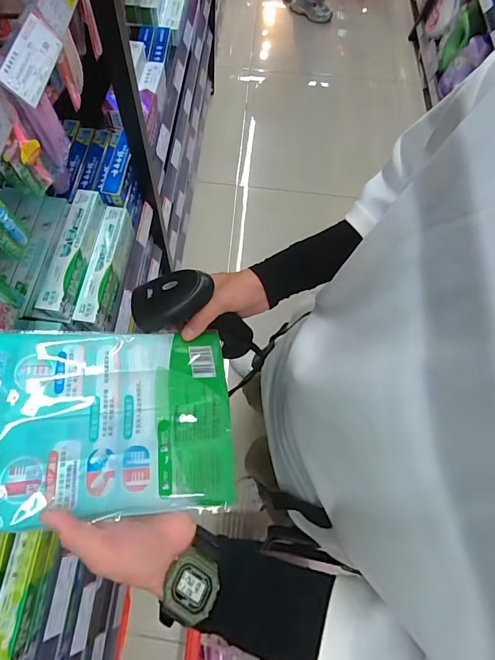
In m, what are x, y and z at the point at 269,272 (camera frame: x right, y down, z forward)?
(0.023, -0.075, 0.465)

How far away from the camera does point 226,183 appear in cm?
171.2

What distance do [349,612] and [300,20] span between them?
267.4cm

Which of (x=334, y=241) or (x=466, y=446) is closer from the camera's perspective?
(x=466, y=446)

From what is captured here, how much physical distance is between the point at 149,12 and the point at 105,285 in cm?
78.1

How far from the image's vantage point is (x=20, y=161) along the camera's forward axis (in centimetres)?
42.0

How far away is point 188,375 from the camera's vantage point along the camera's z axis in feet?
1.362

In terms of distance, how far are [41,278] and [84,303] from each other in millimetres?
100

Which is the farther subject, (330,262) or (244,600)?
(330,262)

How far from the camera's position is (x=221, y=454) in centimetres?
42.0

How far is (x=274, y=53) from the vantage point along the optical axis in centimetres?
204.9

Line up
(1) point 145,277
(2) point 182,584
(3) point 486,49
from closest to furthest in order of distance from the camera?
(2) point 182,584 < (1) point 145,277 < (3) point 486,49

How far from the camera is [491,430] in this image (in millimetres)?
229

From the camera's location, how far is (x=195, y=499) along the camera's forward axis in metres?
0.403

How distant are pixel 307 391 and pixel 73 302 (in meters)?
0.411

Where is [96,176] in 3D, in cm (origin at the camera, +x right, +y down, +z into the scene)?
(-30.3, -30.8, 68.5)

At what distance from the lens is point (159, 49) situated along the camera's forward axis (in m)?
0.853

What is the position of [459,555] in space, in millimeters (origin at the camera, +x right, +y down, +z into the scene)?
(115, 119, 273)

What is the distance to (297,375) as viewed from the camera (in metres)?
0.433

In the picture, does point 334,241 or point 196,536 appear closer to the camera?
point 196,536

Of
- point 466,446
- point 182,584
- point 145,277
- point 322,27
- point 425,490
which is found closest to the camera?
point 466,446

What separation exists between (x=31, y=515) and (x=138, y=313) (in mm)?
191

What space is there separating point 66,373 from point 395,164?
0.433m
